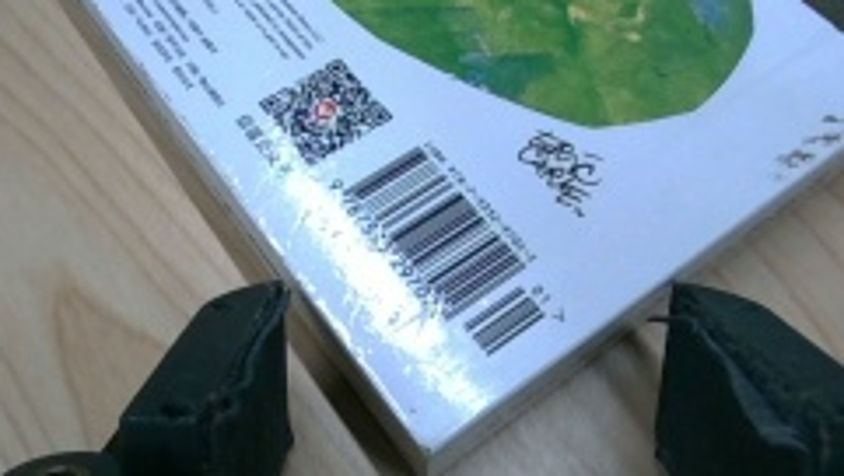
Width of the QR code please. Roughly is fine.

1 cm

how wide the barcode near x=422, y=218 is? Roughly is fine.

1 cm

